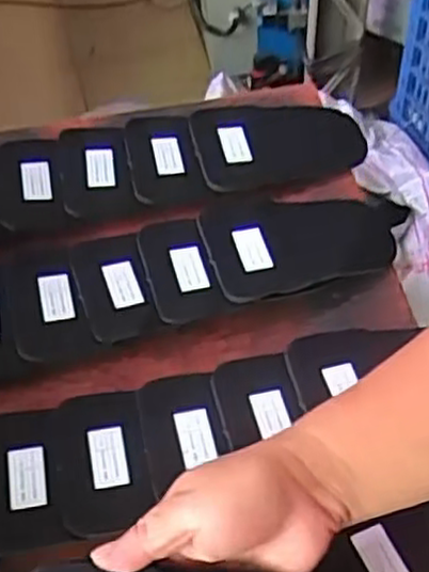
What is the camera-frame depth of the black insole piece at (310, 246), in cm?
59.3
